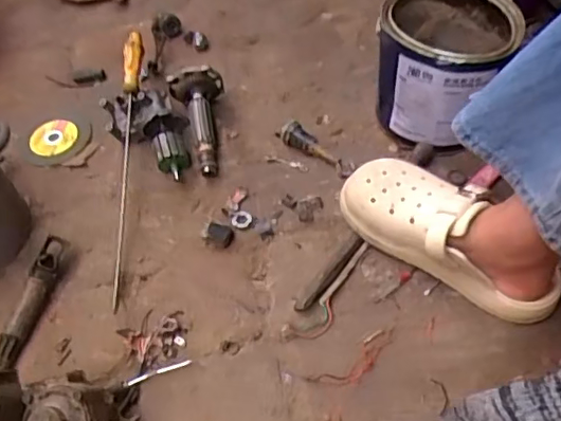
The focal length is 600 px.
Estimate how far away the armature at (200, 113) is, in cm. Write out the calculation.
Opposite edges: (176, 72), (216, 174)
Real size ≈ 14.4 cm
Size in pixels = √((216 − 176)² + (174 − 72)²) = 110 px
Distance = focal length × real size ÷ size in pixels = 600 × 14.4 ÷ 110 = 78.5 cm
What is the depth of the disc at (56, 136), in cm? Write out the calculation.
Opposite edges: (26, 160), (87, 120)
Real size ≈ 10.0 cm
Size in pixels = √((87 − 26)² + (160 − 120)²) = 73 px
Distance = focal length × real size ÷ size in pixels = 600 × 10.0 ÷ 73 = 82.2 cm
